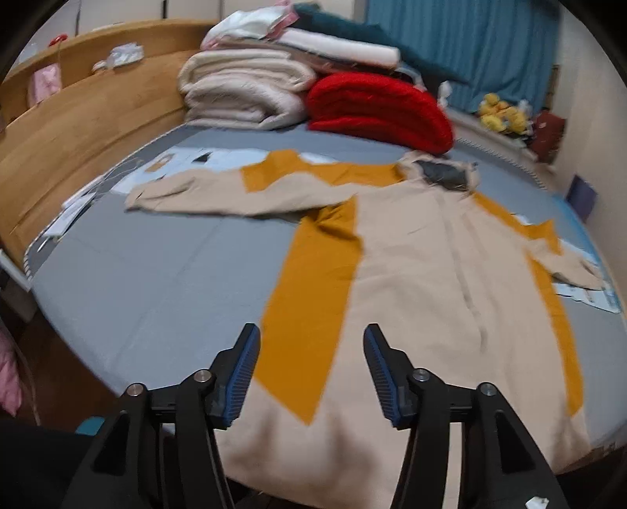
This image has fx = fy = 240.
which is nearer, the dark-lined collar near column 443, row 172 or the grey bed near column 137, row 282 The grey bed is nearer.
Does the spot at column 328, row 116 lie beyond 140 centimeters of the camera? No
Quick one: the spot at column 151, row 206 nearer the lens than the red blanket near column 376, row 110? Yes
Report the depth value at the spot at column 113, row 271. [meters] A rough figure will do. It's 0.34 meters away.
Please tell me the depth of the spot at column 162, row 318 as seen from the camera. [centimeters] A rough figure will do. Its depth is about 29 centimeters.
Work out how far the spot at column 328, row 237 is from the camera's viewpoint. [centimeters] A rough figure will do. That's 41 centimeters.
